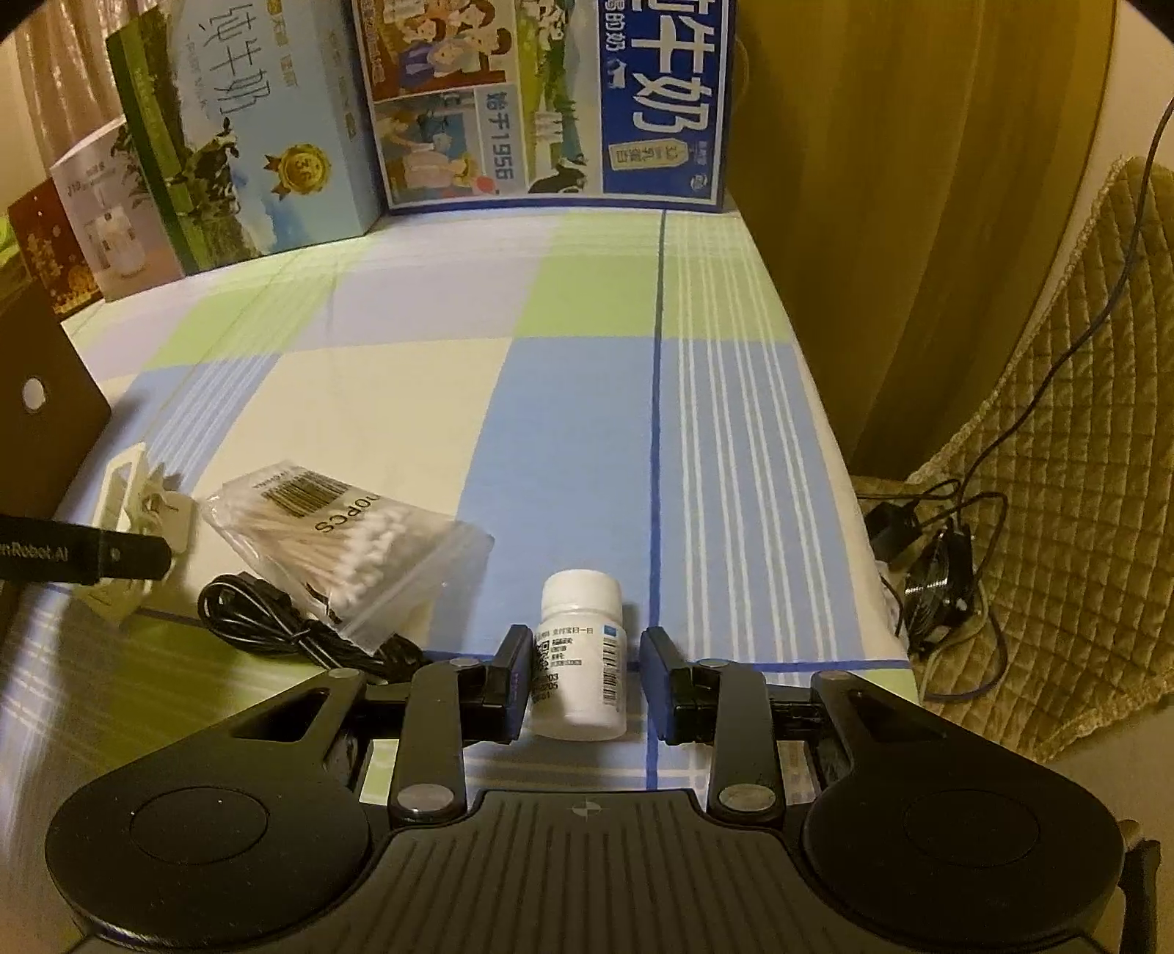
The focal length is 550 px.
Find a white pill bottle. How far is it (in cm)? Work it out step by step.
Pixel: (580, 641)
Opposite edges: (577, 739), (579, 569)
Size in pixels = √((579 - 577)² + (739 - 569)²) = 170 px
Physical size ≈ 4.5 cm
Depth = focal length · physical size / size in pixels = 550 · 4.5 / 170 = 14.6 cm
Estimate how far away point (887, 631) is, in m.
0.174
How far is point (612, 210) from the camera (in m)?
0.385
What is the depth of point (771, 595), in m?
0.185
